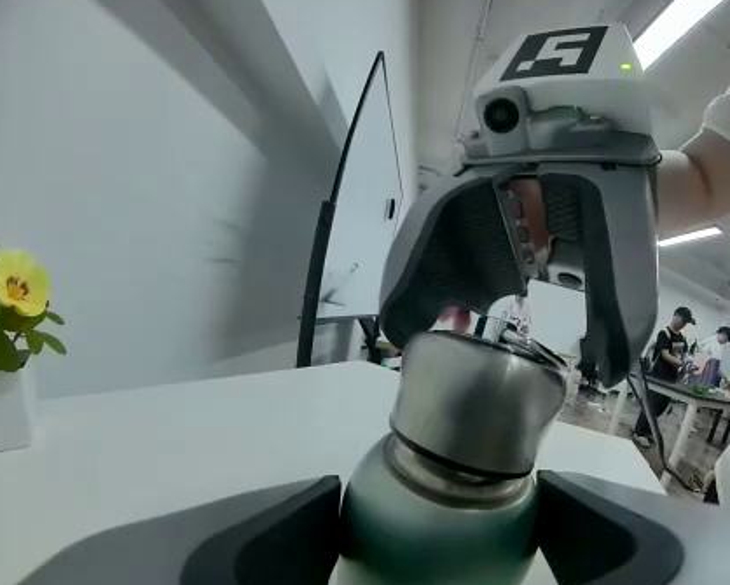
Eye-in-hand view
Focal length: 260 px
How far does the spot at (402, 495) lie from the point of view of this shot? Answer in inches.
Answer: Roughly 2.6 inches from the viewpoint.
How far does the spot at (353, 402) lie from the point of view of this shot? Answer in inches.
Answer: Roughly 14.6 inches from the viewpoint.
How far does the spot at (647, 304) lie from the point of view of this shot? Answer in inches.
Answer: Roughly 1.9 inches from the viewpoint.
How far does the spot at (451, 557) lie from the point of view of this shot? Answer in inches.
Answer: Roughly 2.0 inches from the viewpoint.
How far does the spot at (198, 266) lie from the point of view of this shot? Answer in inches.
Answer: Roughly 28.2 inches from the viewpoint.
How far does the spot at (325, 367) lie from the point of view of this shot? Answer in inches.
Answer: Roughly 21.2 inches from the viewpoint.
